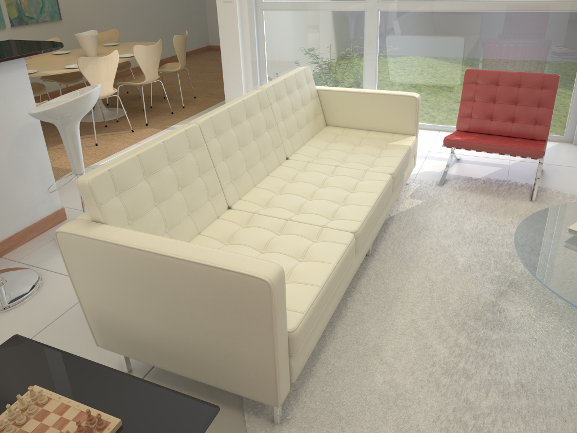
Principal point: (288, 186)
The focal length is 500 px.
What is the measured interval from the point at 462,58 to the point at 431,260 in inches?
104

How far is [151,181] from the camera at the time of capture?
2260 millimetres

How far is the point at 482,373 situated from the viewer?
217 cm

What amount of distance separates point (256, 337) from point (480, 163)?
3.26m

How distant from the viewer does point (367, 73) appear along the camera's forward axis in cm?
528

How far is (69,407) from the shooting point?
155 cm

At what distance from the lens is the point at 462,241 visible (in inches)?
125

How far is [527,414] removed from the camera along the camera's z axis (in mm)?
1976

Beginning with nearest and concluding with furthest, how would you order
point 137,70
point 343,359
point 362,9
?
1. point 343,359
2. point 362,9
3. point 137,70

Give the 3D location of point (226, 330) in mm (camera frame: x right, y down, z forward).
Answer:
(-223, 516, 1801)

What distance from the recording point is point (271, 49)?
5632 mm

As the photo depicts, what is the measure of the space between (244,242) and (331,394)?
2.58 ft

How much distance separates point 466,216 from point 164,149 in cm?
218

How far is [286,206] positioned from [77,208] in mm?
1944

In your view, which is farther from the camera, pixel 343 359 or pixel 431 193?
pixel 431 193

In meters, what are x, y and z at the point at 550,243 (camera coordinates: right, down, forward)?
(1.25, 0.27, 2.38)

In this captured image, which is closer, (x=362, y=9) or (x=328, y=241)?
(x=328, y=241)

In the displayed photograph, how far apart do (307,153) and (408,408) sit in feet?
6.16

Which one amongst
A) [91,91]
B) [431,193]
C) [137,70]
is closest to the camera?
[91,91]

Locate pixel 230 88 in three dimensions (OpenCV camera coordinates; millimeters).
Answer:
(-679, -1161, 5868)

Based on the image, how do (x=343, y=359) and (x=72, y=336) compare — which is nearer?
(x=343, y=359)

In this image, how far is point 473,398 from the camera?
2053mm

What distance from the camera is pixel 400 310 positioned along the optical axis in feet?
8.47
